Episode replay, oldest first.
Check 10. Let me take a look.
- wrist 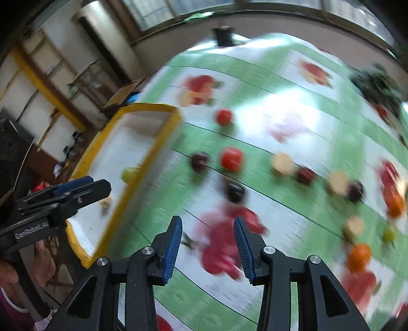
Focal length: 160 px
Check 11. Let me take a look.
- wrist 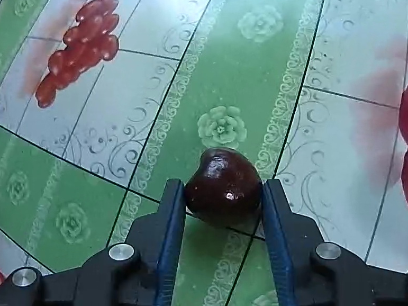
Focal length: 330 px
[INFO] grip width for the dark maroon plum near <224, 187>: 0.03 meters.
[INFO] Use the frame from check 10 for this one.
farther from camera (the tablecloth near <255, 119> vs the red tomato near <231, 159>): The tablecloth.
